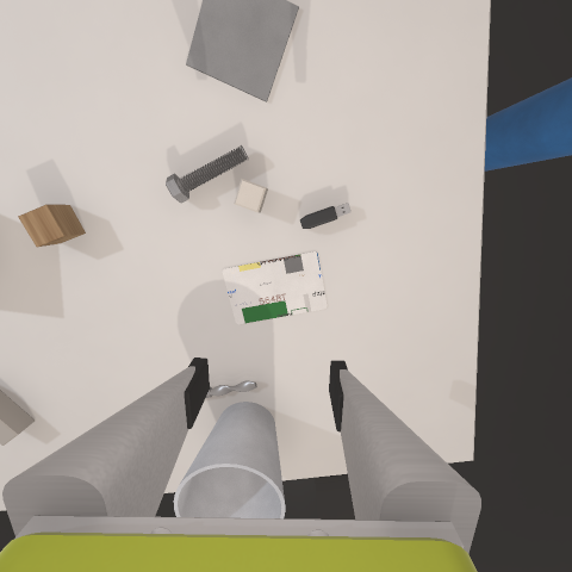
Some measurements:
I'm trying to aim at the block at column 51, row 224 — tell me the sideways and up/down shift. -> 173 mm to the left; 67 mm up
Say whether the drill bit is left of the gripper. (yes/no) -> yes
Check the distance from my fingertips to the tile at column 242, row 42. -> approx. 231 mm
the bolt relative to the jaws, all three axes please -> 56 mm to the left; 103 mm up; 110 mm forward
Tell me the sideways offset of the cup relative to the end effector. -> 43 mm to the left
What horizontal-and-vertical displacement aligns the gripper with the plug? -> 37 mm to the right; 72 mm up
